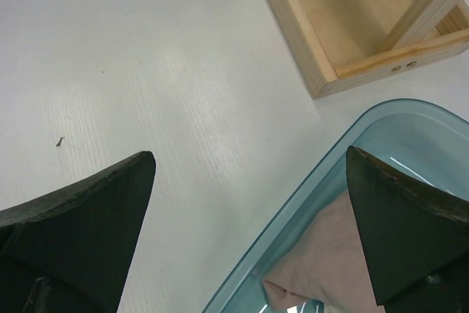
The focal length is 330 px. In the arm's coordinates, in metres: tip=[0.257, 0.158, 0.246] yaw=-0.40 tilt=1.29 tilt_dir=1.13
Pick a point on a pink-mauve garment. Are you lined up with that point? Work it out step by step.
Pink-mauve garment: pixel (326, 263)
Where the gripper would land, going straight down: (223, 216)
Gap right in the picture ≈ 0.095 m
Gap up in the picture ≈ -0.046 m
Picture right, in the arm's axes = (cos(yaw), sin(yaw)) = (cos(-0.40), sin(-0.40)) = (0.921, -0.389)
Picture up, in the arm's axes = (-sin(yaw), cos(yaw)) = (0.389, 0.921)
Move = gap right × picture right + gap up × picture up = 0.095 × (0.921, -0.389) + (-0.046) × (0.389, 0.921) = (0.070, -0.079) m
Goal = tip + move = (0.257, 0.158) + (0.070, -0.079) = (0.327, 0.079) m
Length of the move = √(0.070² + (-0.079)²) = 0.106 m
Lined up (within 0.02 m)? 0.106 ≥ 0.02, so no
